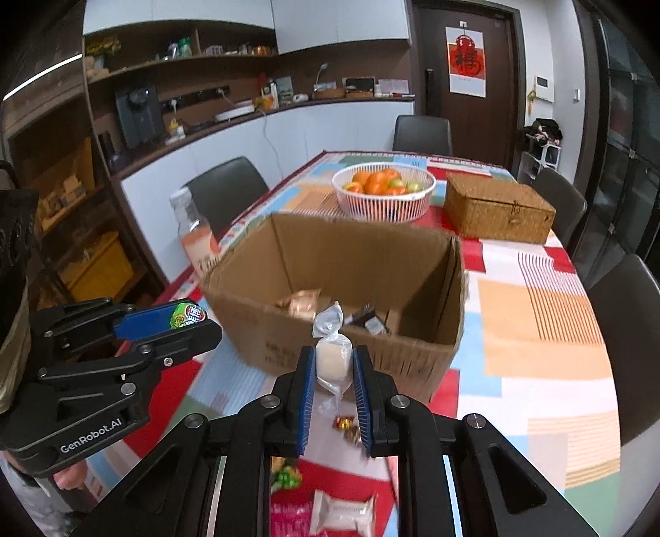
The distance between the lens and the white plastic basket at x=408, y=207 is 51.7 cm.
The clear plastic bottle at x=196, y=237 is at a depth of 39.0 cm.
